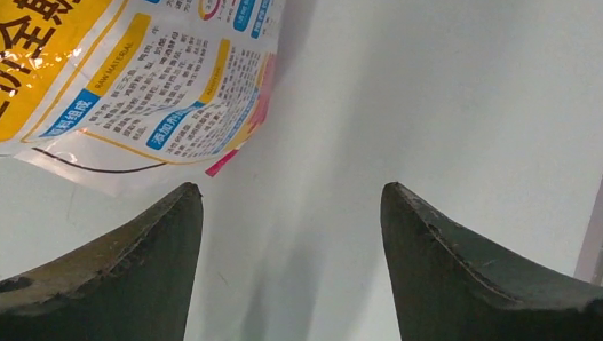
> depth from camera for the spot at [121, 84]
Roughly 197 millimeters from the viewpoint.
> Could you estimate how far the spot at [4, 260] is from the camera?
I'd say 446 millimeters.
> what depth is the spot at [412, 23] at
388 millimeters, roughly.
